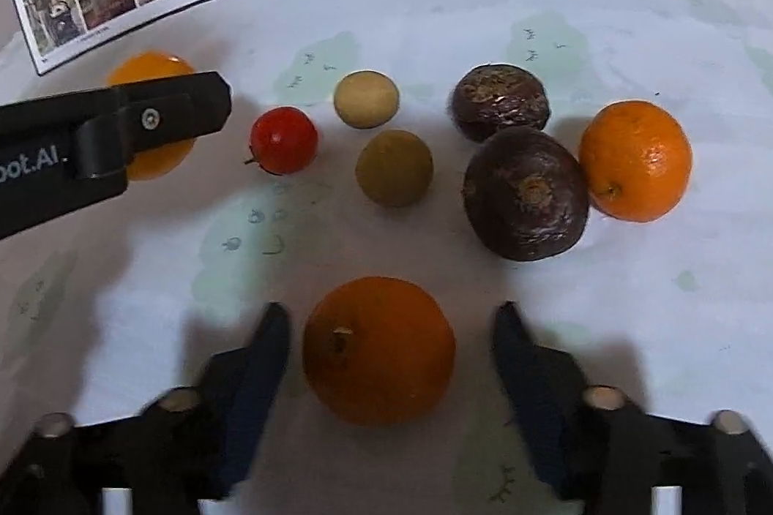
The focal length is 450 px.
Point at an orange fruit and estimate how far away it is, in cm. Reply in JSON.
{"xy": [378, 339], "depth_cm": 9.7}
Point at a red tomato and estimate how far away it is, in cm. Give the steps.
Position in the image: (284, 138)
Opposite edges: (249, 140), (318, 140)
Apparent size = 318 − 249 = 69 px
Real size ≈ 2.7 cm
Distance from the camera = focal length × real size ÷ apparent size = 450 × 2.7 ÷ 69 = 17.6 cm
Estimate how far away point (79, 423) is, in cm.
12.2
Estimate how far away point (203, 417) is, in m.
0.07
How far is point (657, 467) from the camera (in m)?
0.05
